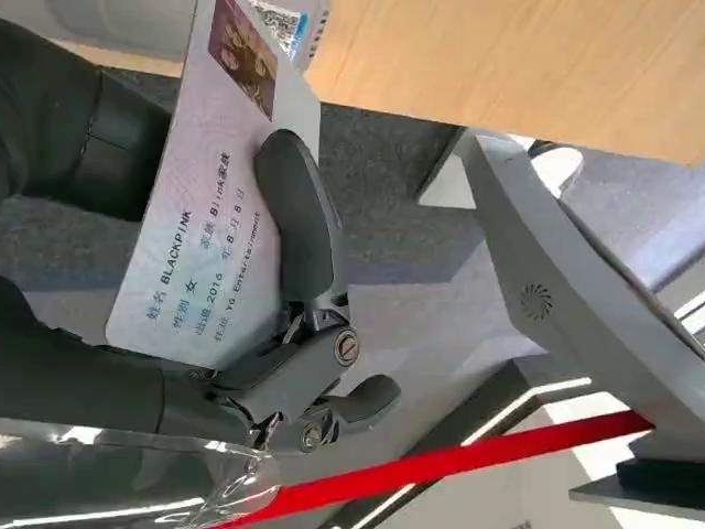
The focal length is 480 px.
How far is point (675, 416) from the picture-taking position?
0.952 meters

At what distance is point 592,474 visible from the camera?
2.712m

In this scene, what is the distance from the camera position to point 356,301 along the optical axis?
1938 mm

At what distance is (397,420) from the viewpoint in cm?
328.0

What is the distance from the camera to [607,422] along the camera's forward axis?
99.3 cm
